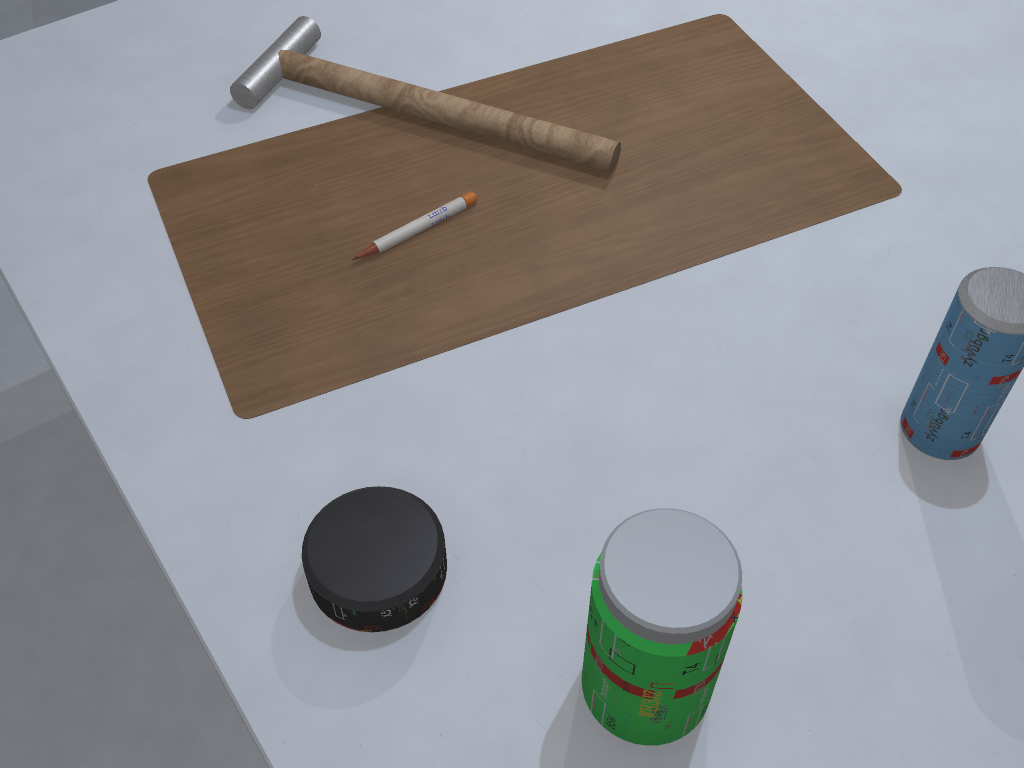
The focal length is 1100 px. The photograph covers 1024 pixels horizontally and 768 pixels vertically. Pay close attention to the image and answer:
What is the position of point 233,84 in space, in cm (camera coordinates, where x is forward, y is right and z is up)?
(94.7, -24.0, 25.8)

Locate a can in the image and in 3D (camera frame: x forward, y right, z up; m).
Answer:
(969,366), at (0.655, 0.273, 0.010)

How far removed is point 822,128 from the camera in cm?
94.3

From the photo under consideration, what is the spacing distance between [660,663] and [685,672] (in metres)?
0.017

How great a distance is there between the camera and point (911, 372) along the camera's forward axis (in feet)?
2.541

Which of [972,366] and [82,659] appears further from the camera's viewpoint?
[82,659]

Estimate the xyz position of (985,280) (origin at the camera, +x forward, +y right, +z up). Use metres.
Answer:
(0.645, 0.278, 0.061)

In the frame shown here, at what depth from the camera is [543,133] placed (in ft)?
2.966

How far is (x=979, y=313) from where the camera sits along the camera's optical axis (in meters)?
0.630

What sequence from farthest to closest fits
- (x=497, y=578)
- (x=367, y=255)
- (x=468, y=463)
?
(x=367, y=255), (x=468, y=463), (x=497, y=578)

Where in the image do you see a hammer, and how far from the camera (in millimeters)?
(412, 100), 936 millimeters

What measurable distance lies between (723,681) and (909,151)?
1.689 feet

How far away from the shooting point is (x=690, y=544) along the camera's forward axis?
0.529 meters

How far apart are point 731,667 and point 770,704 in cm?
3.0

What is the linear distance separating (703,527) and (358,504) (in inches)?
8.99

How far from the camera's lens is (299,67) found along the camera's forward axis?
965 mm

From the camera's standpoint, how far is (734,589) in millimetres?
514

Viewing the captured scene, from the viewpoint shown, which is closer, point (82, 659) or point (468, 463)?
point (468, 463)

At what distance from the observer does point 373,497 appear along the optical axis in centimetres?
67.0
